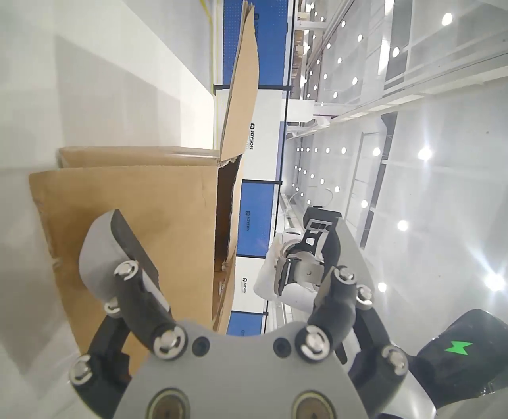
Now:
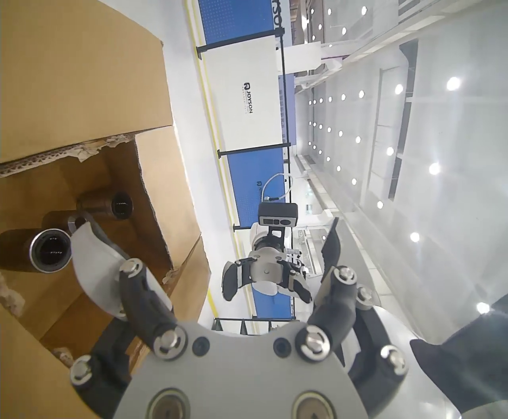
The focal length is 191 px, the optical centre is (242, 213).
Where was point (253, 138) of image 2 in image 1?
[249, 171]
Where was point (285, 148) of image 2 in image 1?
[276, 185]
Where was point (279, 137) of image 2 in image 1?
[273, 175]
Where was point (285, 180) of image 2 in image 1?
[274, 213]
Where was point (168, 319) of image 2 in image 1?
on the gripper
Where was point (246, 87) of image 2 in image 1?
[251, 127]
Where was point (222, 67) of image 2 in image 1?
hidden
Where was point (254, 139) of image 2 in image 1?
[250, 171]
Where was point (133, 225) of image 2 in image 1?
hidden
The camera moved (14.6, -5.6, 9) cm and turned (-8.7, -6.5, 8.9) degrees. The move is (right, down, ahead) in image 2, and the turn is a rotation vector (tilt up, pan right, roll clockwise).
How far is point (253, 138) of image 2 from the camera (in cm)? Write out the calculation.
In image 1: (249, 171)
Lens distortion: small
Without the rotation = (249, 171) rotated by (8.7, 6.5, -8.9) degrees = (262, 136)
Parallax in x = 262 - 253 = 9 px, too small to triangulate
Depth by eye ~ 280.8 cm
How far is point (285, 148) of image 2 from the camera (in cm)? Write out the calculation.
In image 1: (276, 185)
Lens distortion: small
Without the rotation = (276, 185) rotated by (8.7, 6.5, -8.9) degrees = (293, 146)
Parallax in x = 293 - 285 = 8 px, too small to triangulate
Depth by eye ~ 283.5 cm
